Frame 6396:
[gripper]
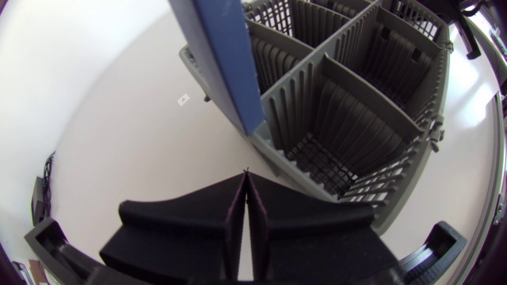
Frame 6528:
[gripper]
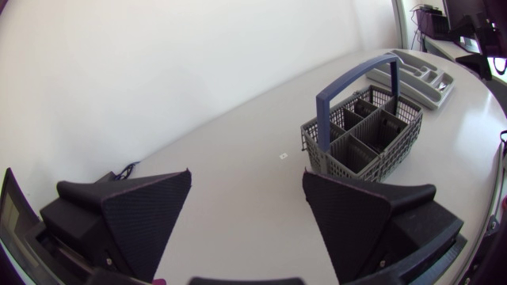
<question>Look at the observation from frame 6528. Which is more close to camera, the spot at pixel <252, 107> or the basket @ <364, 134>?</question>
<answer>the basket @ <364, 134></answer>
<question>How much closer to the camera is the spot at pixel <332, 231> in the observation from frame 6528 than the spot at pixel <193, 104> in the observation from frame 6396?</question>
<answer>0.176 metres</answer>
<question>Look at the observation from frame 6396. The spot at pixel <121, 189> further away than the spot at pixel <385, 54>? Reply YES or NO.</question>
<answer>YES</answer>
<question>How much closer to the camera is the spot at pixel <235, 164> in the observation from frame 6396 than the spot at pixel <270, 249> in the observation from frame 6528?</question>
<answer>0.074 metres</answer>
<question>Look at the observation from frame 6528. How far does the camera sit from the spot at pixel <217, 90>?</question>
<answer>0.708 metres</answer>
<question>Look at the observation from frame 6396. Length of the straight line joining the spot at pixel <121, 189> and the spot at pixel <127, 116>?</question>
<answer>0.136 metres</answer>
